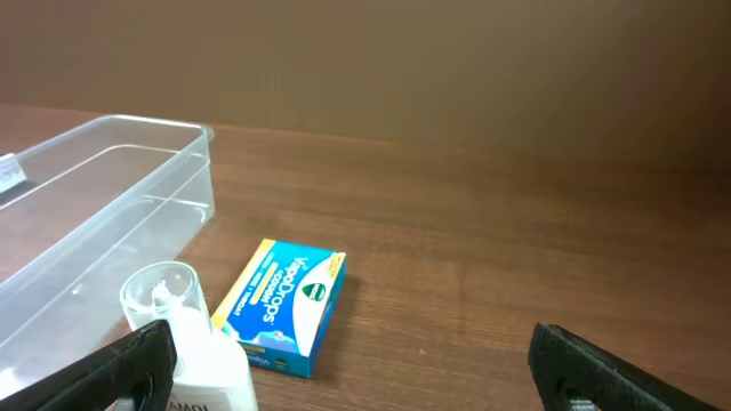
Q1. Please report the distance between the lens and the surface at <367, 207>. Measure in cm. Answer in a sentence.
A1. The z-distance from the camera to the surface at <367, 207> is 45.6 cm.

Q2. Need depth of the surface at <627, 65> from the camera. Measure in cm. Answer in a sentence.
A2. In camera coordinates, the surface at <627, 65> has a depth of 52.4 cm.

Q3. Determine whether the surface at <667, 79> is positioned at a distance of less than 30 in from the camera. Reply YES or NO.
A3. YES

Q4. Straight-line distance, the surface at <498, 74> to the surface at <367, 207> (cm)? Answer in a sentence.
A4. A string stretched from the surface at <498, 74> to the surface at <367, 207> would measure 29.5 cm.

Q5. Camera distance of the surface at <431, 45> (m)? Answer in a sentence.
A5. Measured from the camera, the surface at <431, 45> is 0.539 m away.

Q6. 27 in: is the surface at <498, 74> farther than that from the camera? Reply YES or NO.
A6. NO

